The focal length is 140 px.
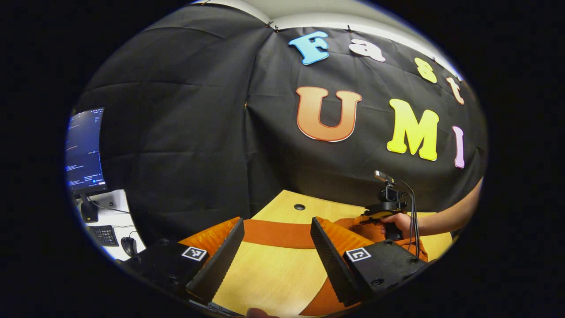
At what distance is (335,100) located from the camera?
0.56 metres

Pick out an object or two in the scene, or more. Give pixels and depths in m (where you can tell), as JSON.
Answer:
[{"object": "monitor", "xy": [84, 150]}, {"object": "outstretched sleeve", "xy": [274, 232], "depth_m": 0.398}]

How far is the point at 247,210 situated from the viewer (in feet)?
2.51

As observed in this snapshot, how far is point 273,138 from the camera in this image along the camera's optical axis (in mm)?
682

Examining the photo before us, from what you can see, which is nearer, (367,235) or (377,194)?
(367,235)

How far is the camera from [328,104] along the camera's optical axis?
0.57 metres

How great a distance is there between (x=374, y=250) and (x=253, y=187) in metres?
0.78

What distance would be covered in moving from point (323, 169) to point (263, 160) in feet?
1.04

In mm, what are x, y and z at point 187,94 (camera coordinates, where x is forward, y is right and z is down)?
(436, -401, -327)

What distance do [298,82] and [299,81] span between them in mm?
10

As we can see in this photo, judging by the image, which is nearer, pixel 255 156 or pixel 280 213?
pixel 280 213

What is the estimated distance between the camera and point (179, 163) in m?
0.49

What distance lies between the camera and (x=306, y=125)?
616 millimetres

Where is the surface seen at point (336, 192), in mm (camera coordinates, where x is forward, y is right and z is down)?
(659, 277, 173)

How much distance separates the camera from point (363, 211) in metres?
0.58

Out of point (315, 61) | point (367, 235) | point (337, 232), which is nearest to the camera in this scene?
point (337, 232)

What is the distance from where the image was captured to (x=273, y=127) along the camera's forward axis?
2.157 ft

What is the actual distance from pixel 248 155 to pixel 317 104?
0.45 meters
